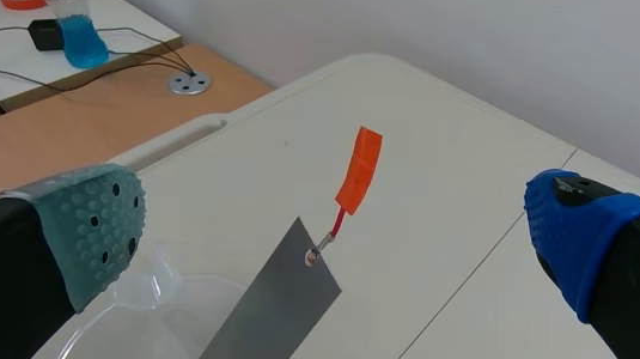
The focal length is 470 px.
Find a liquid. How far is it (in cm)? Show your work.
Position in the image: (85, 46)
Edges: (76, 15), (90, 67)
Apparent span = √((90 - 76)² + (67 - 15)²) = 54 px
Actual span ≈ 9.1 cm
Distance from the camera = focal length × actual span / apparent span = 470 × 9.1 / 54 = 79.2 cm
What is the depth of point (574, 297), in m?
0.096
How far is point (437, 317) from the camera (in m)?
0.322
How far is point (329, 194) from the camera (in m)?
0.395
